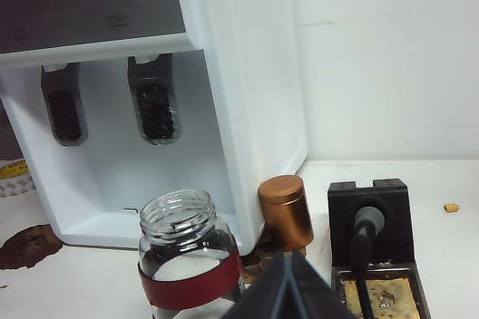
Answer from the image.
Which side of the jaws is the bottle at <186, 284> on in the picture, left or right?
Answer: Left.
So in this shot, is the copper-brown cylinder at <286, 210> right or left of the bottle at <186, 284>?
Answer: Right.
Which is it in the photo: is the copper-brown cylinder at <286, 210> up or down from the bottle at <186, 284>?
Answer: Up.
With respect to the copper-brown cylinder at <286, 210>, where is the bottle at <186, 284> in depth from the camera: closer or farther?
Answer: Closer.
